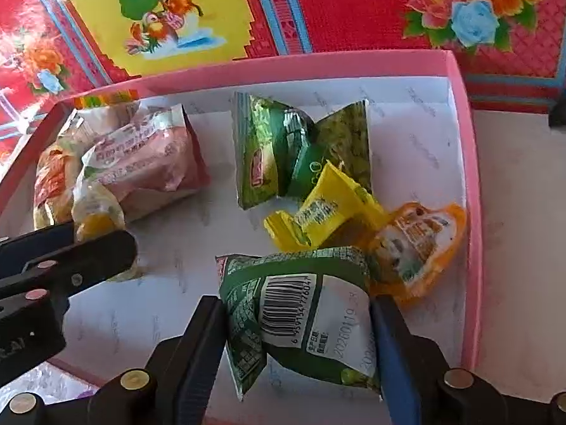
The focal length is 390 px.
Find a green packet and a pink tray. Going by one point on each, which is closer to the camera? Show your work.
Green packet: at (300, 309), depth ≈ 10.5 cm
Pink tray: at (419, 109), depth ≈ 18.9 cm
Depths: 10.5 < 18.9
Answer: green packet
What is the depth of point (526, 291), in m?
0.13
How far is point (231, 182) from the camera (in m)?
0.19
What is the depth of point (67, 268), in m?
0.12
